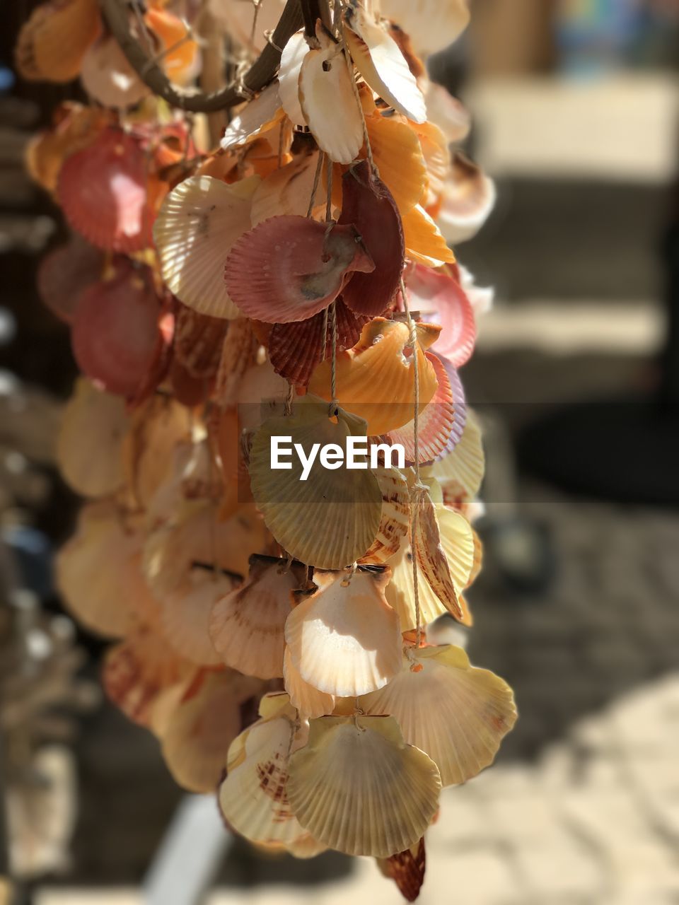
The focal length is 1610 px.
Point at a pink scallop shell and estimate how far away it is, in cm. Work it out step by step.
Pixel: (375, 240)
Edge pixels: (365, 160), (379, 314)
Size in the image = sqrt((379 - 365)^2 + (314 - 160)^2) = 155 px
Physical size: about 5.2 cm
Depth = focal length * physical size / size in the image = 1610 * 5.2 / 155 = 54.0 cm
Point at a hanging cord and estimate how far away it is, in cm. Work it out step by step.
Pixel: (416, 453)
Edge pixels: (403, 283), (416, 646)
Size in the image = sqrt((416 - 403)^2 + (646 - 283)^2) = 363 px
Physical size: about 12.8 cm
Depth = focal length * physical size / size in the image = 1610 * 12.8 / 363 = 56.8 cm
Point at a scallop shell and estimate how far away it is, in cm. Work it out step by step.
Pixel: (319, 498)
Edge pixels: (295, 403), (340, 568)
Size in the image = sqrt((340 - 295)^2 + (568 - 403)^2) = 171 px
Physical size: about 5.8 cm
Depth = focal length * physical size / size in the image = 1610 * 5.8 / 171 = 54.6 cm
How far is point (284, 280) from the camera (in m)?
0.541
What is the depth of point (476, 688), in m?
0.579
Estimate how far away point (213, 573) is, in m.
0.660
